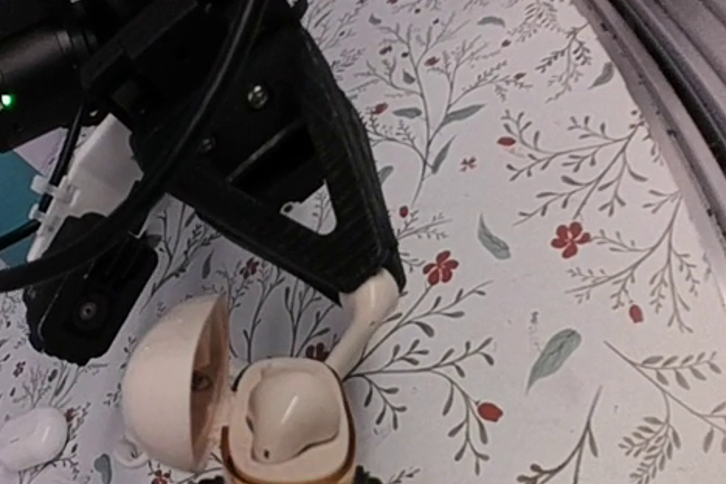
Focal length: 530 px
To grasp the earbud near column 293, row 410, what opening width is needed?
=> 0.014 m.
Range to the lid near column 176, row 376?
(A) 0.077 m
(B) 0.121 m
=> (A)
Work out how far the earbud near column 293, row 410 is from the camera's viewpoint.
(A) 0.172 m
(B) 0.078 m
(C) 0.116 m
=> (B)
